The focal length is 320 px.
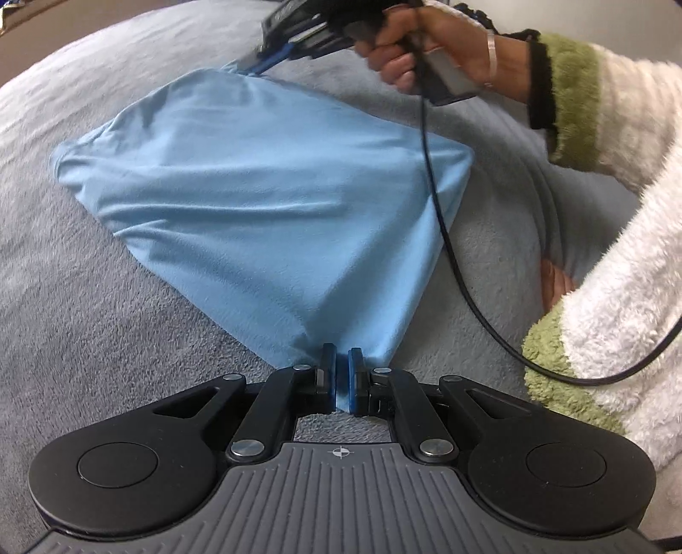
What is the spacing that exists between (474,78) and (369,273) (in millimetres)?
188

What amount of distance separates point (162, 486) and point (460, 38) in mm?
313

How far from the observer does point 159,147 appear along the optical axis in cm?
20.9

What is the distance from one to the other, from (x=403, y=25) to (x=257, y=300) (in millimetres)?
234

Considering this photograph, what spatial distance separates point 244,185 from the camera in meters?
0.209

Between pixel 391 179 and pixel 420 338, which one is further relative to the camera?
pixel 391 179

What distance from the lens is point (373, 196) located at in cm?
22.9

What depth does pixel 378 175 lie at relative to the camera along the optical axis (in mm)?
241

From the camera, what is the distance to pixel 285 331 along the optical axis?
0.173 metres

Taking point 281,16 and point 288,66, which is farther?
point 288,66

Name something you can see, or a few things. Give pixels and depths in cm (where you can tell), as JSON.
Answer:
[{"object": "black cable", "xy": [452, 264]}, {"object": "light blue garment", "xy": [276, 191], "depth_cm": 21.2}, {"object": "grey bed cover", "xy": [85, 319], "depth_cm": 14.5}]

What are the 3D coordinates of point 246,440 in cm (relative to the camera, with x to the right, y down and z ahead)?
(-2.2, 3.5, 6.5)

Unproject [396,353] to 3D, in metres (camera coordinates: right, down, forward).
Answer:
(0.032, 0.041, 0.191)

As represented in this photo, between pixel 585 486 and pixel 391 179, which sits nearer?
pixel 585 486

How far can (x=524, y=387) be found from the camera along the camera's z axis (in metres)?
0.202

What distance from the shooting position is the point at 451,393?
0.088 metres

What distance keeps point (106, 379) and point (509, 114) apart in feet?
1.938

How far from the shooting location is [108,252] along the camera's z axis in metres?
0.171
